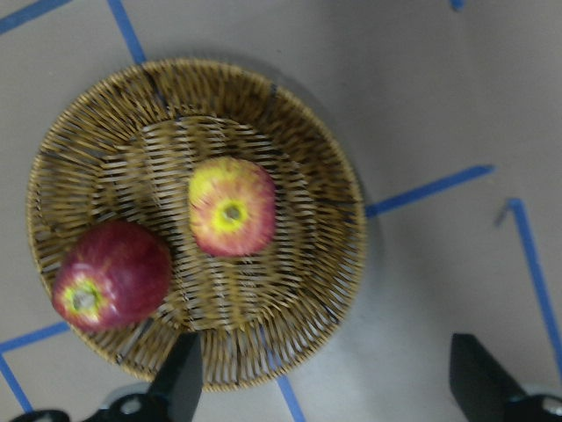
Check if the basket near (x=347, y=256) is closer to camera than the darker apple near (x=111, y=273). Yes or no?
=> No.
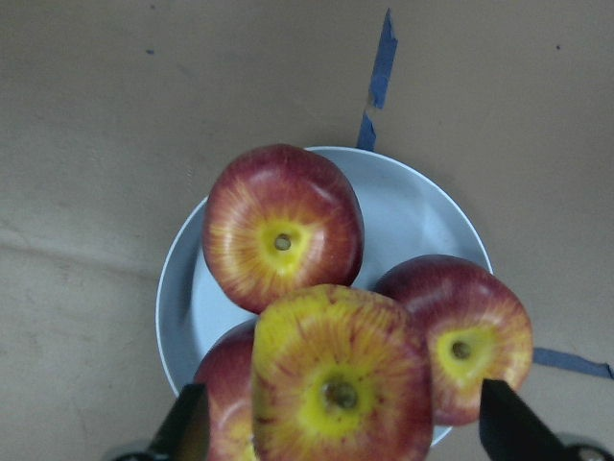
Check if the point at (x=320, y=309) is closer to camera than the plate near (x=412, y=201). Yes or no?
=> Yes.
